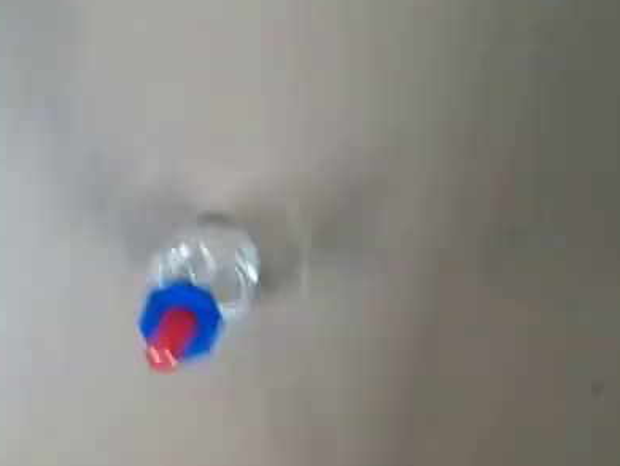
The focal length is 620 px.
**Question:** i need the depth for the spot at (476, 135)
**Answer:** roughly 13.7 inches

**Question:** Depth reading at the spot at (129, 357)?
**Answer:** roughly 14.6 inches

**Question:** Estimate the distance that separates the spot at (606, 269) and the spot at (476, 135).
**Answer:** roughly 4.2 inches

**Question:** Based on this photo, what's the distance between the spot at (472, 0) and the spot at (132, 159)?
**Answer:** roughly 7.9 inches

